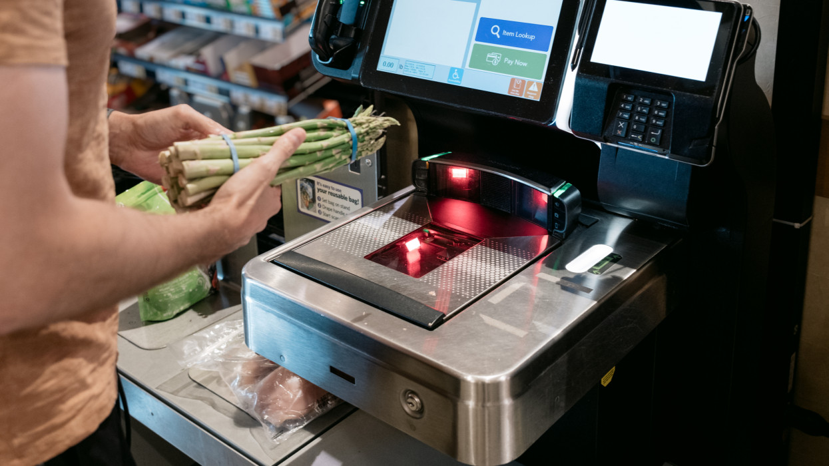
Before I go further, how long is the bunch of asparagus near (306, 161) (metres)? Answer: 0.23m.
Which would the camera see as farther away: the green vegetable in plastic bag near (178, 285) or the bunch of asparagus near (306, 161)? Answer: The green vegetable in plastic bag.
